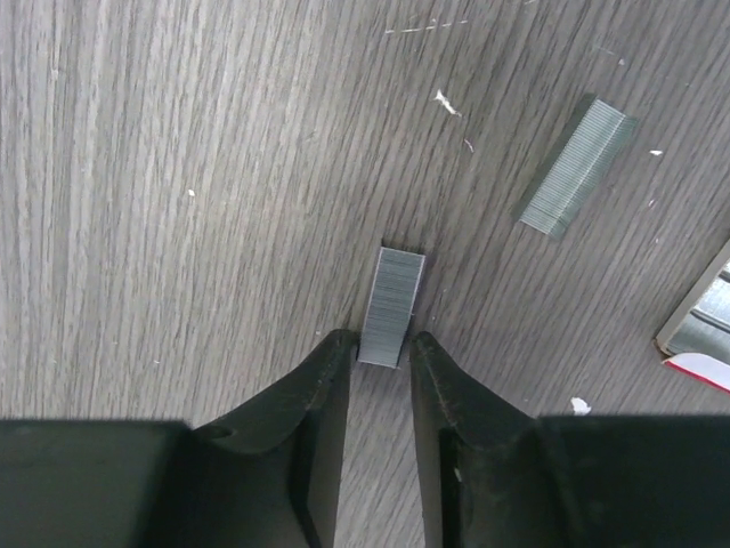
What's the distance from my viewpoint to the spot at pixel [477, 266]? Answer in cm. 14.2 centimetres
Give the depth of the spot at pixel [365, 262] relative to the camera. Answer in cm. 14.3 centimetres
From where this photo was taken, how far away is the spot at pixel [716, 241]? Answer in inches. 5.3 inches
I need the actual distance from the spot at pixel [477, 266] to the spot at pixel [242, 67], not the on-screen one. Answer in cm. 8.2 centimetres
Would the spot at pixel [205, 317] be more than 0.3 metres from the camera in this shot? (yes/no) no
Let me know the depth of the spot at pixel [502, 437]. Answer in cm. 6.9 centimetres
